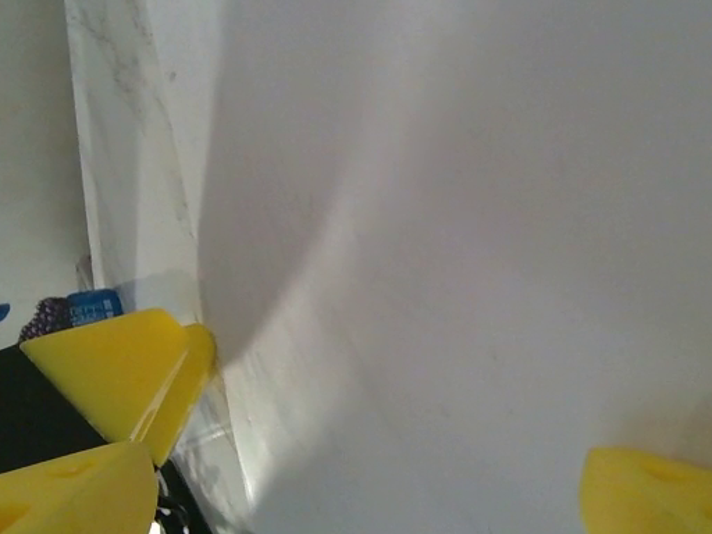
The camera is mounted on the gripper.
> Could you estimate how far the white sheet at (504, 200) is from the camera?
About 3.9 inches
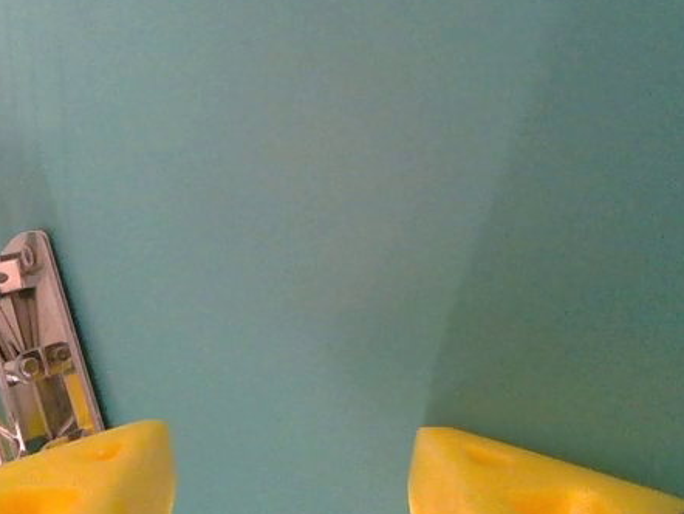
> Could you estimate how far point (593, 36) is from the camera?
About 2.7 inches
